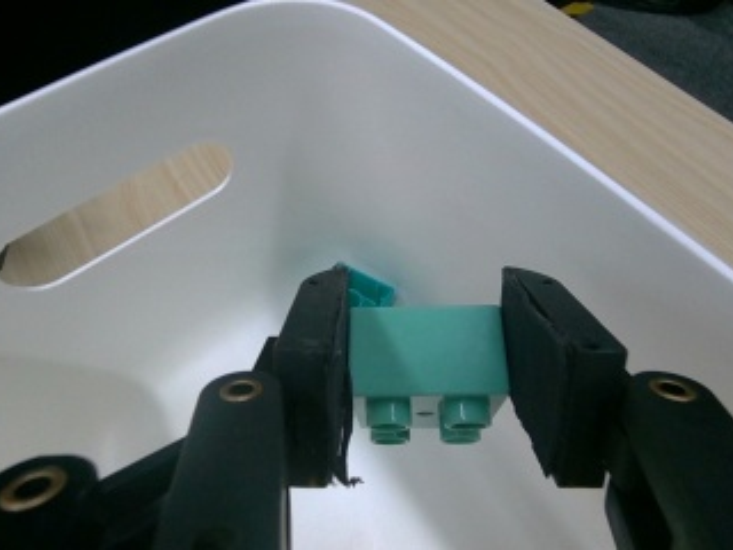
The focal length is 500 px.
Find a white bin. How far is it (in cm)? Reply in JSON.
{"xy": [626, 200], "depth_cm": 10.7}
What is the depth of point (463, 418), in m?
0.091
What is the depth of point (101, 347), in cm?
20.2
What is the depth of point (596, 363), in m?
0.071
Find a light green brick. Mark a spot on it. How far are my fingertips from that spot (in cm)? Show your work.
Where the fingertips would meet: at (421, 303), depth ~ 11.2 cm
Light green brick: at (424, 349), depth ~ 9.5 cm
Ahead = object depth - fingertip depth = 9.5 - 11.2 = -1.7 cm
Right of the fingertips ~ -0.1 cm
Down from the fingertips ~ 0.8 cm
Straight-line distance = sqrt(ahead**2 + right**2 + down**2) = sqrt((-1.7)**2 + (-0.1)**2 + 0.8**2) = 1.9 cm
